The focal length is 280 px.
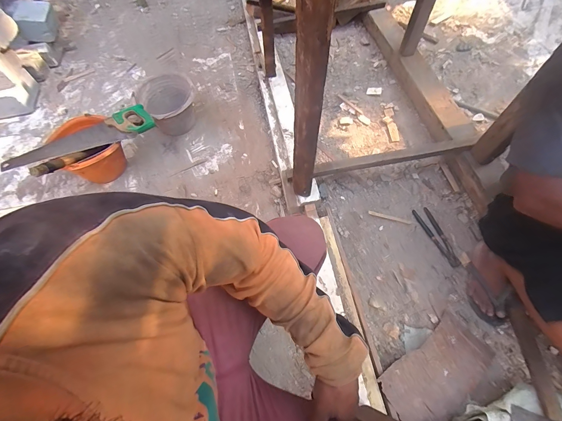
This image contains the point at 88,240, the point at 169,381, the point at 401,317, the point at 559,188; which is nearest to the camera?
the point at 88,240

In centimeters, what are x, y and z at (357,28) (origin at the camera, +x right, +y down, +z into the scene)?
(41.6, -99.8, 150.9)

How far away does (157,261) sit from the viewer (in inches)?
8.70

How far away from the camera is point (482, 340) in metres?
0.789

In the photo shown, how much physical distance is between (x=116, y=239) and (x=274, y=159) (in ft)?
3.003

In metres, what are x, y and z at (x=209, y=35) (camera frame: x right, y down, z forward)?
(-0.400, -0.974, 1.536)

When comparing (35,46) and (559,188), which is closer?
(559,188)

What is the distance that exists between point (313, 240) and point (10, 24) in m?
1.702

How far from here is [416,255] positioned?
90.7 centimetres

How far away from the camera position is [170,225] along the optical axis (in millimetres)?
246

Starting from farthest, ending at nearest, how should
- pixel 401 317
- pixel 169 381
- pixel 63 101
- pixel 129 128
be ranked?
pixel 63 101, pixel 129 128, pixel 401 317, pixel 169 381

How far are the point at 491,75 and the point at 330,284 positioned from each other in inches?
51.47

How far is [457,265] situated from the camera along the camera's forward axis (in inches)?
34.67

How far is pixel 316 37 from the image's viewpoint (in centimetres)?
49.0

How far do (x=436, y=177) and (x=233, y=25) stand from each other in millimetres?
1358

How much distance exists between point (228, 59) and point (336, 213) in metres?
1.008

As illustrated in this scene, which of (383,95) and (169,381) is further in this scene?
(383,95)

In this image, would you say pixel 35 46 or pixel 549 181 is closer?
pixel 549 181

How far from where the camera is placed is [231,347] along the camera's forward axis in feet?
1.549

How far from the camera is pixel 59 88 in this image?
4.377 feet

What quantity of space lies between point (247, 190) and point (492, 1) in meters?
1.866

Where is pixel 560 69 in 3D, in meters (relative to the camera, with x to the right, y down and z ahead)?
(0.568, -0.286, 0.561)

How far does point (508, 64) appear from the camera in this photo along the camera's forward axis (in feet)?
4.391
